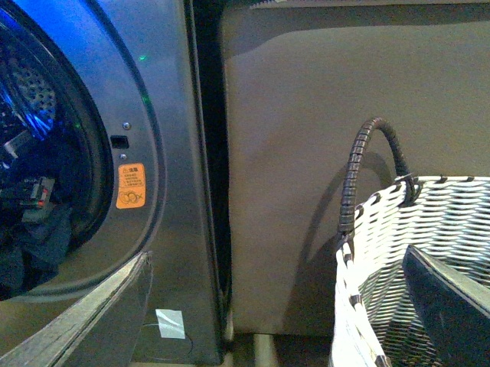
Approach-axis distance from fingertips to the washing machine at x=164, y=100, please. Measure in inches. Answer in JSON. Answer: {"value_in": 8.3}
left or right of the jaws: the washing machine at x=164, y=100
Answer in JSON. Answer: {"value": "left"}
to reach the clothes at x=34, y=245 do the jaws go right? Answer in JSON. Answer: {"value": false}
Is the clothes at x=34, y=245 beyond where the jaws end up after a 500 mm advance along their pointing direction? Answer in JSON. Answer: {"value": false}
